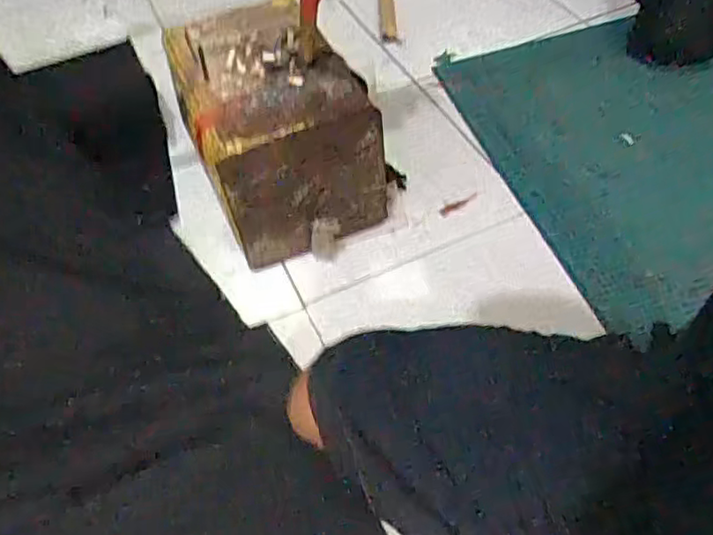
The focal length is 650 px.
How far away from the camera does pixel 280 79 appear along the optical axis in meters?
0.900

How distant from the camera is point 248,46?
956 mm

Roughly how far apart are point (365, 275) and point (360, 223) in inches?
3.62

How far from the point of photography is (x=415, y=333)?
2.084ft

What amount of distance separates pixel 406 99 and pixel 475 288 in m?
0.440

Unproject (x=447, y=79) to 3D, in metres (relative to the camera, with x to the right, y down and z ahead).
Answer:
(0.181, -0.375, 1.291)

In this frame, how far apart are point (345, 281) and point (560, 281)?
1.097 feet

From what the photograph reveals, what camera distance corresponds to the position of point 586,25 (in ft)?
4.617

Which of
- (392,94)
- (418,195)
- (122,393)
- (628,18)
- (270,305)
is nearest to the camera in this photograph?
(122,393)

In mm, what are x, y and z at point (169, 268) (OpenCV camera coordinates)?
(-290, 1, 1004)

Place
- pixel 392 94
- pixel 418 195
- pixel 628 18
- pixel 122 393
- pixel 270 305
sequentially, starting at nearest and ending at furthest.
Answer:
pixel 122 393, pixel 270 305, pixel 418 195, pixel 392 94, pixel 628 18

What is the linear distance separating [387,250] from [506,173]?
0.338 metres

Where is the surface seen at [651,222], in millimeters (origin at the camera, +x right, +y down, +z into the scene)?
(503, -77, 1107)

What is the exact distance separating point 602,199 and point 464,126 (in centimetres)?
29.0

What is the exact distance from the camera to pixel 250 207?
3.019 feet

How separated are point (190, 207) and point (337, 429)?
598mm

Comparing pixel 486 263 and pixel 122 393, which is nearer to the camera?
pixel 122 393

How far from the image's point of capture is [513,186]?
113.9 cm

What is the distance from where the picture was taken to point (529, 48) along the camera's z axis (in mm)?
1351

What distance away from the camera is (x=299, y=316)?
0.957 meters

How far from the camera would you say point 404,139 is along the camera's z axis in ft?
3.797

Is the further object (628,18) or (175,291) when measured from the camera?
(628,18)

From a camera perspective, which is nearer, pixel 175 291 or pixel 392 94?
pixel 175 291
